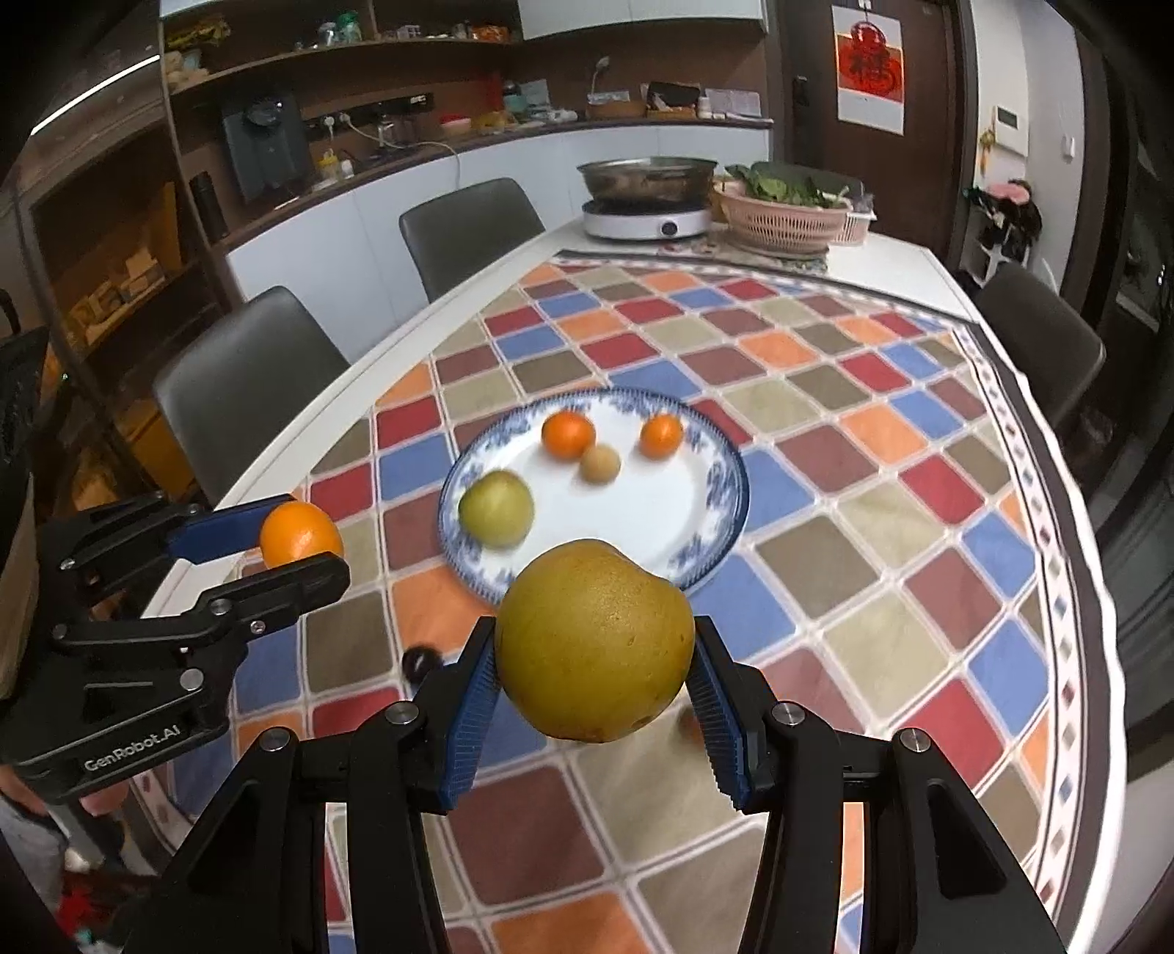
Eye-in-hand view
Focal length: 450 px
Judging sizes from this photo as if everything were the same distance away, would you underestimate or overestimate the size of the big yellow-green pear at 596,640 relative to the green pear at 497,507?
overestimate
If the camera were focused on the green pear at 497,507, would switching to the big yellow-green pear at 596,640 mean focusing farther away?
no
